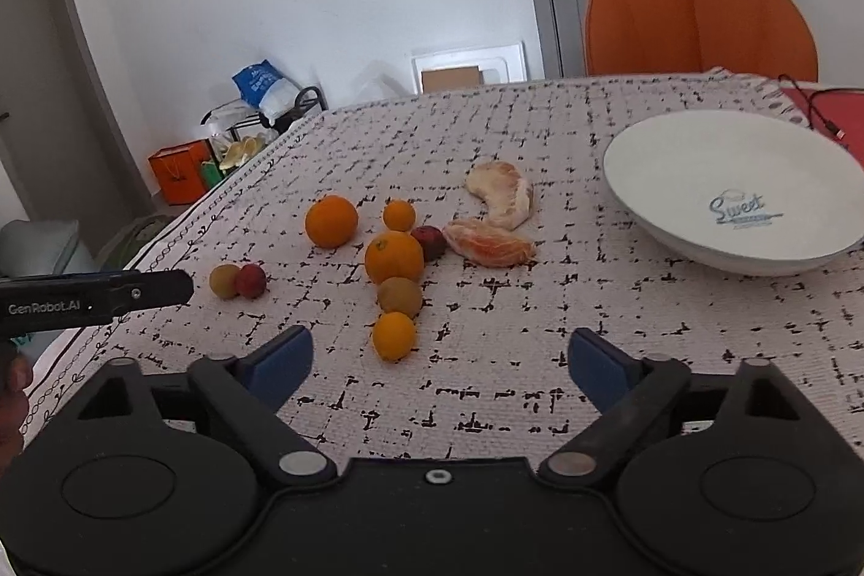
If I pad the canvas so the white plate located at column 740, row 192 ends up centred, which side needs no padding, left or right? Answer: left
Looking at a transparency of this image from the side where it reads correctly, is the white plate located at column 740, row 192 to the left or right? Answer: right
